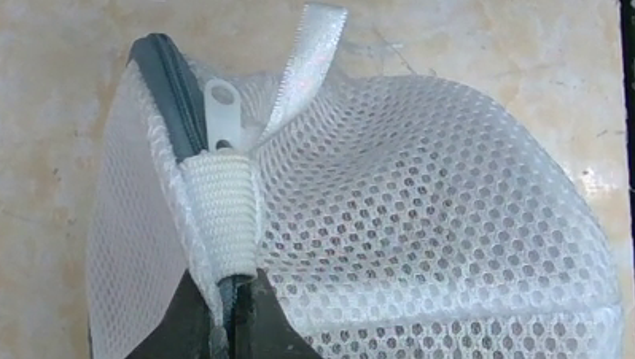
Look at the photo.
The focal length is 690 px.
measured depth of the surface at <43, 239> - 32.1 cm
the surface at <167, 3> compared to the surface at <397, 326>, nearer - the surface at <397, 326>
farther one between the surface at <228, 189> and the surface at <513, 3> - the surface at <513, 3>
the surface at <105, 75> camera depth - 34.9 cm
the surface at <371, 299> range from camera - 16.4 cm
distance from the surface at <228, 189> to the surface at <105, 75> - 24.7 cm
